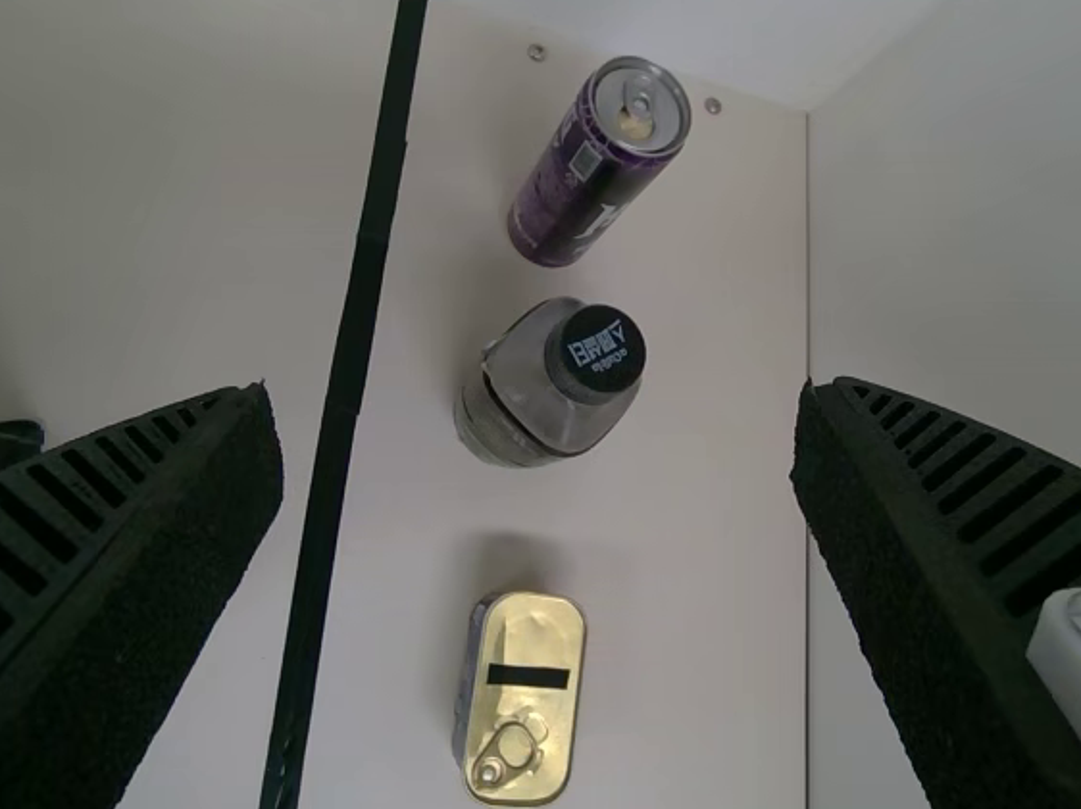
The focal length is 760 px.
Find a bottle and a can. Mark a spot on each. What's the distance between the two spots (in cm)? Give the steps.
Bottle: at (558, 379), depth ~ 31.0 cm
Can: at (622, 133), depth ~ 36.0 cm
Difference across the image ~ 11.9 cm
Depth difference = 36.0 - 31.0 = 5.0 cm
Distance = sqrt(difference across the image**2 + depth difference**2) = sqrt(11.9**2 + 5.0**2) = 12.9 cm
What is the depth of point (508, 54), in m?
0.523
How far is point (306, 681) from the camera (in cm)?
38.8
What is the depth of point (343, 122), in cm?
46.9
